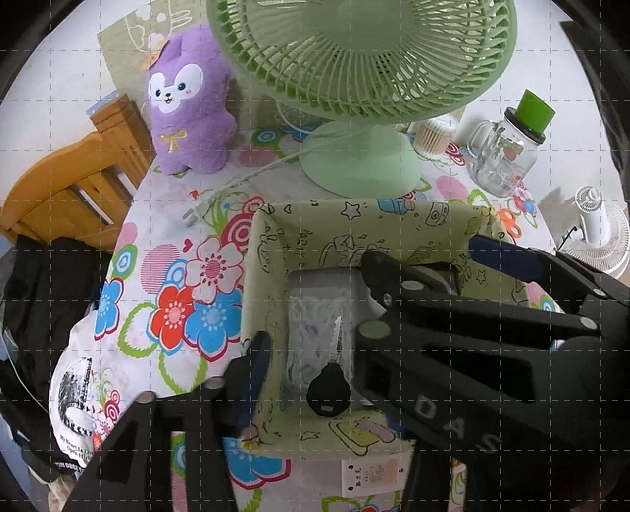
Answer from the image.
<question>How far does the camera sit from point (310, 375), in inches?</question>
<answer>7.1</answer>
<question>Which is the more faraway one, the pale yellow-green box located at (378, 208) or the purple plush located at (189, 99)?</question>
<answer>purple plush</answer>
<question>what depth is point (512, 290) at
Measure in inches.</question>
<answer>5.6</answer>
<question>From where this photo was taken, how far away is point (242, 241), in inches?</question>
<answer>10.1</answer>
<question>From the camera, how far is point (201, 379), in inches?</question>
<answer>7.7</answer>
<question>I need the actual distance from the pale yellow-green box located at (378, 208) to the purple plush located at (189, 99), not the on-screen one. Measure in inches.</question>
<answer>10.4</answer>
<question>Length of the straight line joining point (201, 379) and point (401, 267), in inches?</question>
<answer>8.0</answer>
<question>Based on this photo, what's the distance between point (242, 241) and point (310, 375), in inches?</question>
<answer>6.3</answer>
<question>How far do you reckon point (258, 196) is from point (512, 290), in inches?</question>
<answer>11.3</answer>
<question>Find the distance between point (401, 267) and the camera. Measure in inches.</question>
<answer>3.6</answer>
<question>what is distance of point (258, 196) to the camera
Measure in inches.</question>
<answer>11.2</answer>
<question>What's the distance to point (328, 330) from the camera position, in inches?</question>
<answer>7.6</answer>
